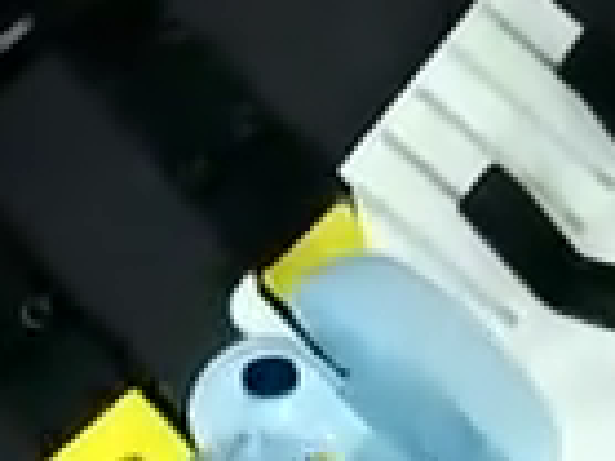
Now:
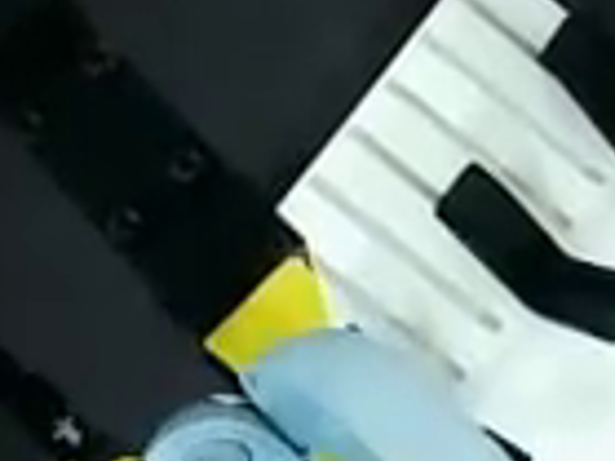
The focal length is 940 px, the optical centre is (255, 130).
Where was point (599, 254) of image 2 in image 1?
[610, 252]
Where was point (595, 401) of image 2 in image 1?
[606, 391]
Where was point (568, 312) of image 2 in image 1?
[581, 305]
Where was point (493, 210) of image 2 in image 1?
[512, 209]
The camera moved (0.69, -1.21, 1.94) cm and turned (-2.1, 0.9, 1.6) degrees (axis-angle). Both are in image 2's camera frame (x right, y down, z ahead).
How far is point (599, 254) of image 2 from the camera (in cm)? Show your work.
Match in image 1: (610, 252)
Lens distortion: too large to triangulate
Depth by eye ≈ 28.7 cm
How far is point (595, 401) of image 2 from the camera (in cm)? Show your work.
Match in image 1: (606, 391)
Lens distortion: too large to triangulate
Depth by eye ≈ 27.8 cm
